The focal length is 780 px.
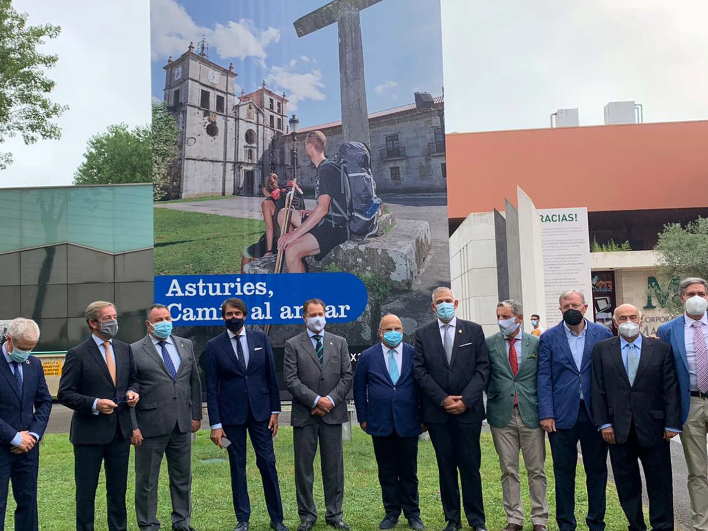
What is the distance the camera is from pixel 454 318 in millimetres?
6355

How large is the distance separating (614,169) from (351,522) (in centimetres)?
3951

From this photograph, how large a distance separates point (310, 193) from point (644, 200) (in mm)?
36661

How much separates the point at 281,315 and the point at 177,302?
1239 mm

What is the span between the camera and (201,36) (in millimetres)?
9423

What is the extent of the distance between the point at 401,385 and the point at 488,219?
10463 millimetres

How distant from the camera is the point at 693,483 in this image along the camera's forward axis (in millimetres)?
5652

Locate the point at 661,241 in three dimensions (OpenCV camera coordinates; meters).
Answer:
(15.33, -1.19, 39.08)

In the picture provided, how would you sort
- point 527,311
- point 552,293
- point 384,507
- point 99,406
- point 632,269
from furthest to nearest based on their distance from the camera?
point 632,269 > point 552,293 > point 527,311 > point 384,507 > point 99,406

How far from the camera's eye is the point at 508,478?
19.7 feet

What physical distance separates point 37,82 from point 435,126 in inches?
433

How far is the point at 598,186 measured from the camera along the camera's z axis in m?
42.5

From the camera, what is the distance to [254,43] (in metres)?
9.57

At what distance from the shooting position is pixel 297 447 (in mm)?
6325

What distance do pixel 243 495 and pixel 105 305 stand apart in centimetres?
186

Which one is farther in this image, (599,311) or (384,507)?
(599,311)

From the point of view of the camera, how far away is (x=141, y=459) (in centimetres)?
597

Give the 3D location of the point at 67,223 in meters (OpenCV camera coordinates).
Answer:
(-8.14, -1.19, 21.99)

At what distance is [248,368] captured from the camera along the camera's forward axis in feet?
20.6

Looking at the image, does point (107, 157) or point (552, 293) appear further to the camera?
point (107, 157)

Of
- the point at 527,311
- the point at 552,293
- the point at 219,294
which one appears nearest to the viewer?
the point at 219,294

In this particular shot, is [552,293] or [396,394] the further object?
[552,293]

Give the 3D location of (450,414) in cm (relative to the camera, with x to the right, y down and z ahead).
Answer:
(75, 116, 610)
